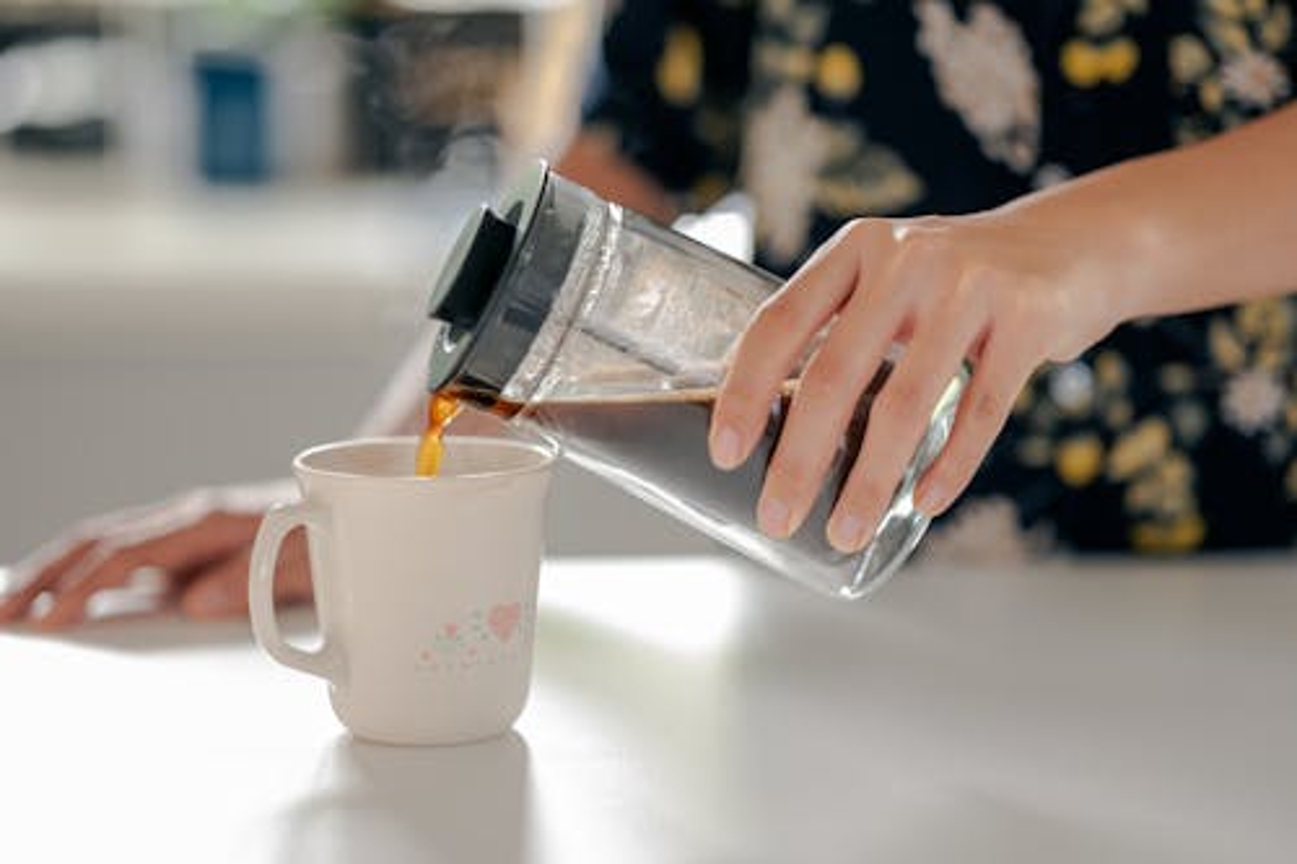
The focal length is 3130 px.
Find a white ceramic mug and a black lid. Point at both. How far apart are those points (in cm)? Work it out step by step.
White ceramic mug: at (416, 582), depth ≈ 100.8 cm
Black lid: at (488, 294), depth ≈ 95.0 cm
Offset across the image ≈ 9.4 cm
Depth offset = 100.8 − 95.0 = 5.8 cm
Total distance = √(offset across the image² + depth offset²) = √(9.4² + 5.8²) = 11.0 cm
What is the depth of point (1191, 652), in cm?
114.7
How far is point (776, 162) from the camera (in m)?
1.43
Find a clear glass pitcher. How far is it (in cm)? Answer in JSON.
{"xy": [642, 367], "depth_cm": 99.3}
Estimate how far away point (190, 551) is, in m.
1.22
